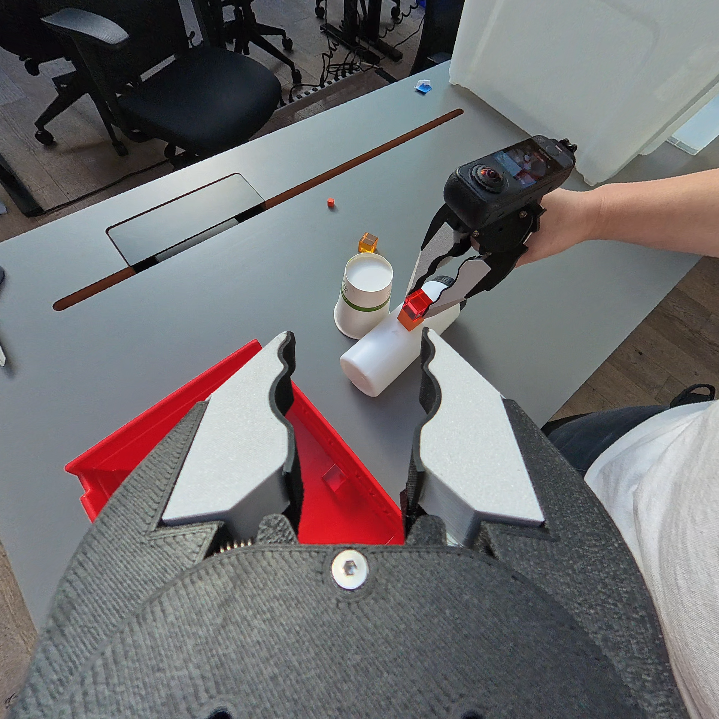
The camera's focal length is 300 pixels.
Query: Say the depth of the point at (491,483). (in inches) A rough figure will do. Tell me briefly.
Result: The point at (491,483) has a depth from the camera of 3 inches.
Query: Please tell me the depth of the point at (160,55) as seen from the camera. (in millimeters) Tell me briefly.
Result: Seen from the camera, the point at (160,55) lies at a depth of 1161 millimeters.
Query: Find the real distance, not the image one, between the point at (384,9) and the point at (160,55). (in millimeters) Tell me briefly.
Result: The point at (384,9) and the point at (160,55) sit about 2249 millimeters from each other.
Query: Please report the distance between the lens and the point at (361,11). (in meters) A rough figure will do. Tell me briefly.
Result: The distance from the camera to the point at (361,11) is 2.17 meters.
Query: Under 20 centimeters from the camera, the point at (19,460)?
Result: No.
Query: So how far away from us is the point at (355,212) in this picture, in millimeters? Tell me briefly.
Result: From the viewpoint of this photo, the point at (355,212) is 569 millimeters away.
